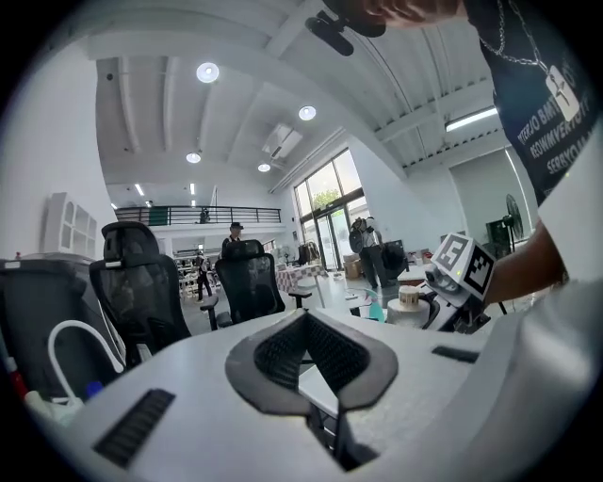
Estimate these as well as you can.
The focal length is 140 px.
measured depth of the surface at (338, 233):
5.5 meters
the surface at (380, 212) distance from lens:
3.8 meters
deeper object, the surface at (260, 109) vs the surface at (399, 130):
the surface at (260, 109)
the surface at (249, 305) camera range:
1.1 meters
the surface at (260, 109) distance from the surface at (249, 305):
5.5 meters
distance between the surface at (200, 245) and the surface at (399, 130):
7.8 meters
